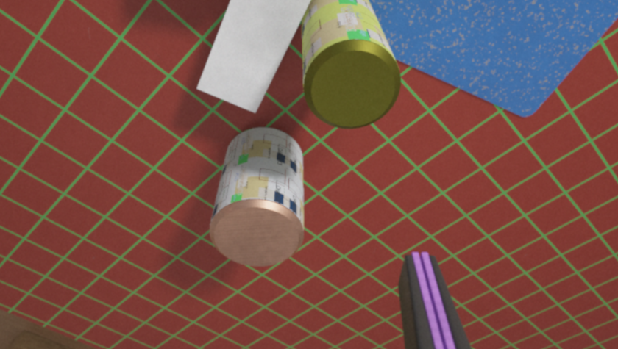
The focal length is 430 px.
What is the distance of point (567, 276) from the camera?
547mm

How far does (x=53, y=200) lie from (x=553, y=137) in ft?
1.670

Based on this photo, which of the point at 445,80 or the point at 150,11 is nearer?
the point at 150,11

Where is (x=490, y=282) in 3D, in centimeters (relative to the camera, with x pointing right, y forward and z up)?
(23.2, 55.1, -13.8)

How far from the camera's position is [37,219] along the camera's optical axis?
46.7 cm

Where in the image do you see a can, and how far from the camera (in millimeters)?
[347,63], 222 millimeters

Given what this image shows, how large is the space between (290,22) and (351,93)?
0.306 ft

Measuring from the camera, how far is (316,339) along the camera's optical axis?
62.2 centimetres

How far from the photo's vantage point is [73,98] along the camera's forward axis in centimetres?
38.0

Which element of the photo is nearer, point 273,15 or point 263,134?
point 273,15

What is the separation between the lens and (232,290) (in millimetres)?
549

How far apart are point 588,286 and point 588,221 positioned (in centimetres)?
12.8

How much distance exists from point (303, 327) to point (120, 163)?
33.8 centimetres

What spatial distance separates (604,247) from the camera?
0.514m

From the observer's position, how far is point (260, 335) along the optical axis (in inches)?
24.13

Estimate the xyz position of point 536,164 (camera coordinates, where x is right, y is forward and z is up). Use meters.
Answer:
(0.230, 0.436, 0.010)

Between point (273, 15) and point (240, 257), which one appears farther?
point (240, 257)

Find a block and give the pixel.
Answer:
(251, 48)

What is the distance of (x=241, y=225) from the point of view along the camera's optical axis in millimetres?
327
